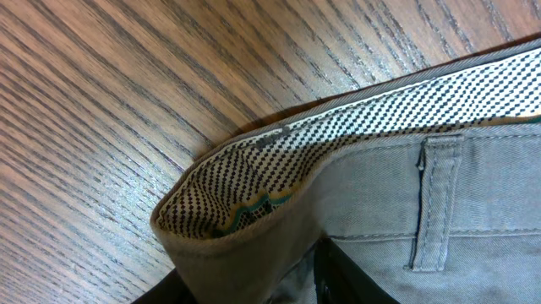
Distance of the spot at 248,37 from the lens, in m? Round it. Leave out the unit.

0.07

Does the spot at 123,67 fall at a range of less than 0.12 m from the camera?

yes

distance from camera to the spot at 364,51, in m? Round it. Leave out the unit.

0.08

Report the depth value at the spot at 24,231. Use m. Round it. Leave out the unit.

0.09

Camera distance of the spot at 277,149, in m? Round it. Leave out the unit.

0.08

